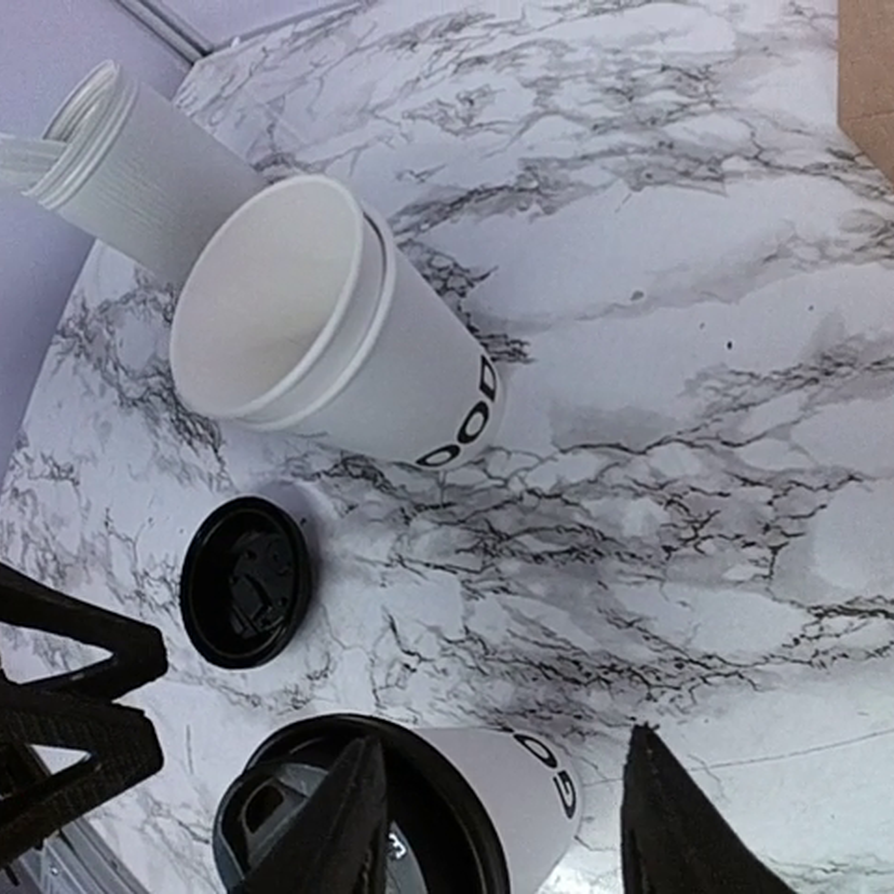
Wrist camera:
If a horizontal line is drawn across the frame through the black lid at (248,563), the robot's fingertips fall below it.
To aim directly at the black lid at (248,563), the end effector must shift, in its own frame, down.
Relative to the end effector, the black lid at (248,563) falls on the left.
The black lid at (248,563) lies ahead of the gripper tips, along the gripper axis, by 21 centimetres.
